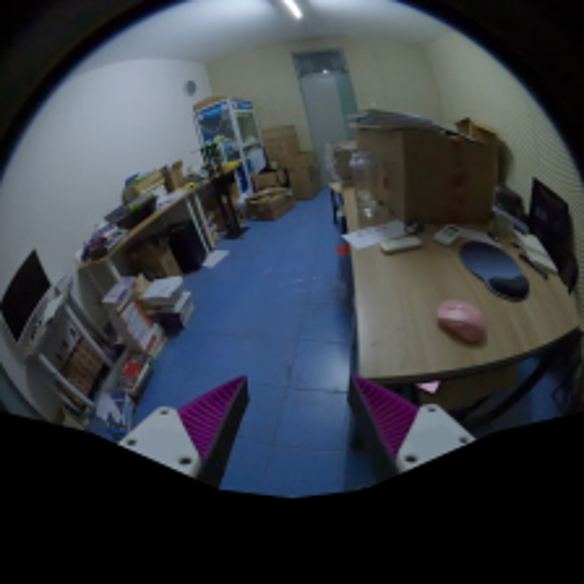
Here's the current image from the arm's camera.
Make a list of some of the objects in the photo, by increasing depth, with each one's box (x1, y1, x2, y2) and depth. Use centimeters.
1. pink computer mouse: [438, 300, 488, 344], 30.6 cm
2. cardboard box: [357, 128, 498, 224], 52.0 cm
3. white paper sheet: [342, 222, 407, 250], 61.5 cm
4. clear plastic bottle: [349, 151, 378, 219], 61.7 cm
5. cardboard box: [128, 237, 182, 276], 173.3 cm
6. cardboard box: [159, 162, 185, 193], 196.8 cm
7. white paper sheet: [203, 250, 229, 269], 226.4 cm
8. cardboard box: [248, 188, 295, 222], 259.4 cm
9. cardboard box: [261, 125, 300, 167], 277.5 cm
10. cardboard box: [287, 151, 321, 201], 288.7 cm
11. cardboard box: [253, 172, 279, 190], 298.4 cm

